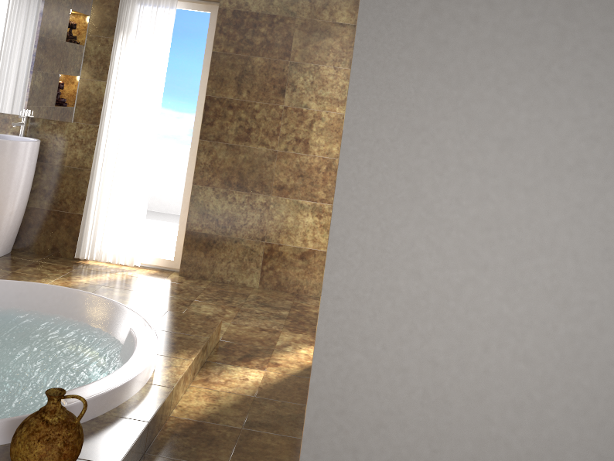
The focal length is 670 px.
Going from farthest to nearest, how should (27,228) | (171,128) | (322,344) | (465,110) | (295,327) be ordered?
(171,128), (27,228), (295,327), (322,344), (465,110)

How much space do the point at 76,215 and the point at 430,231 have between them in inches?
181

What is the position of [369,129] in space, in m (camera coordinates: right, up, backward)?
(0.14, 0.21, -1.46)

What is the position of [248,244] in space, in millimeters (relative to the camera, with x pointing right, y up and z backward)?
(-456, -94, -5464)

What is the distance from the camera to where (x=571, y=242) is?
4.78 feet

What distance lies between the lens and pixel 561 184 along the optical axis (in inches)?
56.5

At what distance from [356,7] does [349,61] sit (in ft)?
1.43

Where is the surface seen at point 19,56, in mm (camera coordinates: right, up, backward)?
(-2357, 1396, -5377)

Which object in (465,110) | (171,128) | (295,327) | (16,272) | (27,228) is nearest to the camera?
(465,110)

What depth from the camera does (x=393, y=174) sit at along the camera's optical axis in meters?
1.47

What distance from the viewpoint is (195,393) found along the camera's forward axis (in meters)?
3.61

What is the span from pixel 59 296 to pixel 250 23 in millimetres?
2412

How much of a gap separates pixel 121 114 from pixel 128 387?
2799 mm

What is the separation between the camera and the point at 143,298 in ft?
16.1

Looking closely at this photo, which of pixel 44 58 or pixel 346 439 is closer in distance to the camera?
pixel 346 439

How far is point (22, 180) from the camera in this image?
5237mm

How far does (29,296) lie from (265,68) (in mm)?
2301

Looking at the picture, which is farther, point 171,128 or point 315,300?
point 171,128

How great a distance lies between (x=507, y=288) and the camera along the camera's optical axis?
148 centimetres

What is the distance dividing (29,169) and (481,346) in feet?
15.0

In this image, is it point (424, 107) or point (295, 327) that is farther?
point (295, 327)

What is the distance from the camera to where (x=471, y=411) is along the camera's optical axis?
1536mm

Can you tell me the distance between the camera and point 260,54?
520 cm
